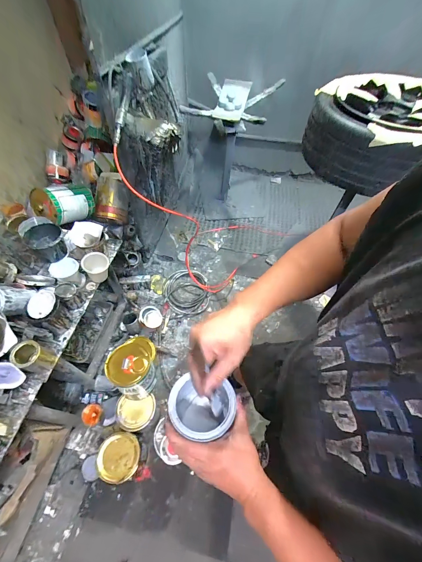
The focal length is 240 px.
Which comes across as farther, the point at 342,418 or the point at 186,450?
the point at 186,450

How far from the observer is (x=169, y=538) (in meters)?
0.98

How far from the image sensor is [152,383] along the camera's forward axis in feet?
3.40

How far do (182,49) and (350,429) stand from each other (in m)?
1.69

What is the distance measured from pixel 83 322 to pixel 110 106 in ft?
3.12

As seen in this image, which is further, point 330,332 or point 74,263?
point 74,263

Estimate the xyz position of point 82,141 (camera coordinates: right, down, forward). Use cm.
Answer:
(-72.7, -79.2, 139.0)

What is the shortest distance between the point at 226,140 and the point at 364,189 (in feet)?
4.56

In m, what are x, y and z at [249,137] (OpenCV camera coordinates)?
(0.329, -1.214, 2.075)

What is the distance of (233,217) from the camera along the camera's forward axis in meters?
2.16

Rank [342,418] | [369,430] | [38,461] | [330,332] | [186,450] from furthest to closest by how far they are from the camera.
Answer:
[38,461] → [186,450] → [330,332] → [342,418] → [369,430]

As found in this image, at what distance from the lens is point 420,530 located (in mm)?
168

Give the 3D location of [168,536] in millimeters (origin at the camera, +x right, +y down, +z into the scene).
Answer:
(-170, 1025, 980)

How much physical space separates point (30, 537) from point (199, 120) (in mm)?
2284

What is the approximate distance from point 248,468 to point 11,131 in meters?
1.51

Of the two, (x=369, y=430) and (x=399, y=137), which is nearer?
(x=369, y=430)

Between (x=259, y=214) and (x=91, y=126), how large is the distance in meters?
1.45

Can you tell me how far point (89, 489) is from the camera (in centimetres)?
104.6

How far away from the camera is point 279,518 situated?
1.044 ft

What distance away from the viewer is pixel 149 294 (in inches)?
61.76

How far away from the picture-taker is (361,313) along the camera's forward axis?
0.812ft

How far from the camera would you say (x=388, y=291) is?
22.1 cm

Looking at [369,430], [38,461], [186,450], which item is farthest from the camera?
[38,461]
